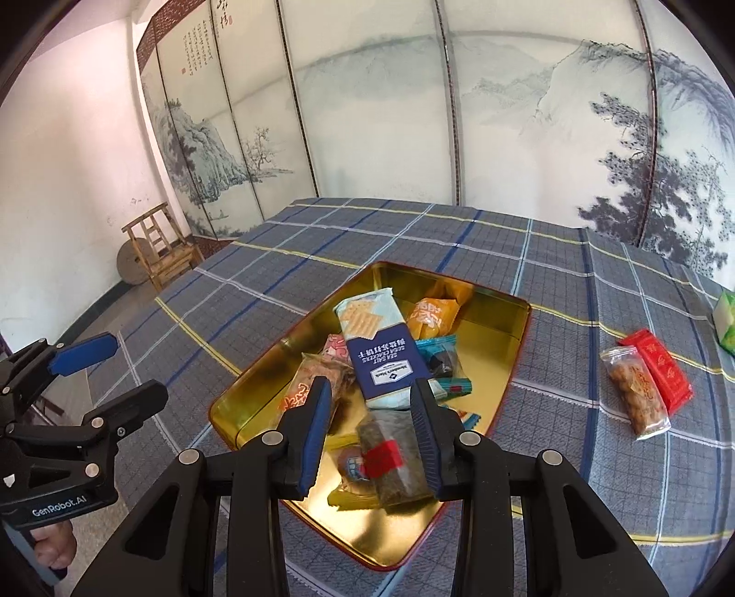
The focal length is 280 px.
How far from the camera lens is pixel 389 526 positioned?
0.490 ft

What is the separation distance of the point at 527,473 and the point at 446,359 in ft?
0.536

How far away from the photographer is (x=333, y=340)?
25.7cm

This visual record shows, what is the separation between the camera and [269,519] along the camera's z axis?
0.048m

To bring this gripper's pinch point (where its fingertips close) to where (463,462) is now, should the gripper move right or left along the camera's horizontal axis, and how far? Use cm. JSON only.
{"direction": "right", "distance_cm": 2.6}

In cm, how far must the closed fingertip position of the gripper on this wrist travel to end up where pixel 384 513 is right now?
10.6

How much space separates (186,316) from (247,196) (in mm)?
1078

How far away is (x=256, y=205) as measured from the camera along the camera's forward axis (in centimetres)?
124.7

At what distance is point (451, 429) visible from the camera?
0.083 m

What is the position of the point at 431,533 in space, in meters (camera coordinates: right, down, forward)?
(0.041, 0.147, 0.141)

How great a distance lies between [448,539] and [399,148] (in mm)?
795

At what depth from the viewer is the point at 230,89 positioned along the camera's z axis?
83.0cm

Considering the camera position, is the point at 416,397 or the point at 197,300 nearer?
the point at 416,397

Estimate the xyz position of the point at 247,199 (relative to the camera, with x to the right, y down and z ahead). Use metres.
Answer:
(-0.607, -0.558, 1.245)

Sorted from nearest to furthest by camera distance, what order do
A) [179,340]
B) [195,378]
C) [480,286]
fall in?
[480,286], [195,378], [179,340]

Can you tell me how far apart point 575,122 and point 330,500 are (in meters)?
0.747

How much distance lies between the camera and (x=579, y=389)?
19.6 cm

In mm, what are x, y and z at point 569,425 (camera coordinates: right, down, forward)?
(165, 94, 176)

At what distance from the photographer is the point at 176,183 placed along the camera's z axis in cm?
145.2

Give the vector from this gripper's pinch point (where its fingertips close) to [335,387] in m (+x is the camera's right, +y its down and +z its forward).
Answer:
(-0.027, 0.023, 0.086)

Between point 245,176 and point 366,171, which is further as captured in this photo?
point 245,176

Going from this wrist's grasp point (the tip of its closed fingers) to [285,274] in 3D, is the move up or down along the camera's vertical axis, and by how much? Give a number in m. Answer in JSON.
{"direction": "up", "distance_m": 0.093}

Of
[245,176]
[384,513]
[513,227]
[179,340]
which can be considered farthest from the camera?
[245,176]

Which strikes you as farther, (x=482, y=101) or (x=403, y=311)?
(x=482, y=101)

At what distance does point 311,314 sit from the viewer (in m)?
0.256

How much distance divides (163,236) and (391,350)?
2147 millimetres

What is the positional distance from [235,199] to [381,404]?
1.447m
